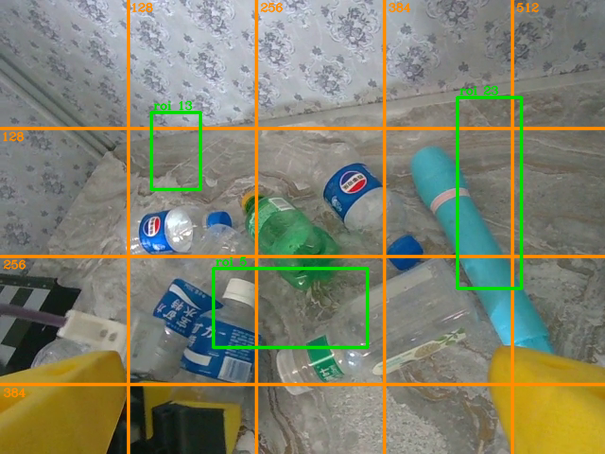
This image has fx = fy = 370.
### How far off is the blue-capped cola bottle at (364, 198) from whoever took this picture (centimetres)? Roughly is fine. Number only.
35

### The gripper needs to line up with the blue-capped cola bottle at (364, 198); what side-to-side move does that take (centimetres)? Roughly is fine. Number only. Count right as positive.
+6

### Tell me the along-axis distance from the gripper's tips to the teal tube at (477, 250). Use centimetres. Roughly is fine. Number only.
20

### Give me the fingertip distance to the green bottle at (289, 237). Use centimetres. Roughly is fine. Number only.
27

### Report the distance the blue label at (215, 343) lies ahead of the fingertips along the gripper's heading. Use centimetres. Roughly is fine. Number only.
17

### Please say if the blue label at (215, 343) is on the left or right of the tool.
left

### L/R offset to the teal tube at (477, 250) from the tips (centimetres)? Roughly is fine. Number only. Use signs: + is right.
+14

